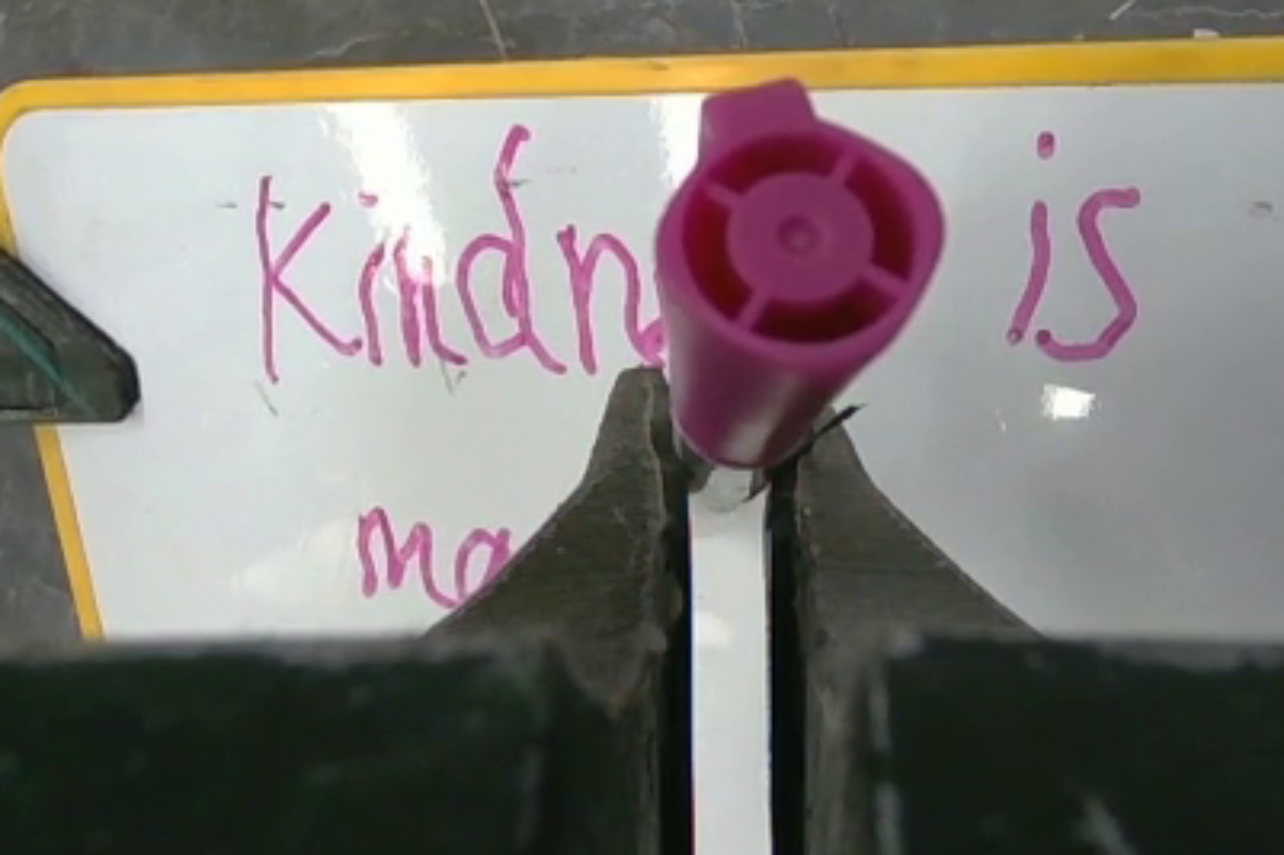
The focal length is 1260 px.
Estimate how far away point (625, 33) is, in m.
0.385
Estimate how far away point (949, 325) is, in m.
0.185
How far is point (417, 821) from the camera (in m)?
0.034
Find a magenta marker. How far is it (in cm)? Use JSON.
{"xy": [798, 244], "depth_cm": 6.2}
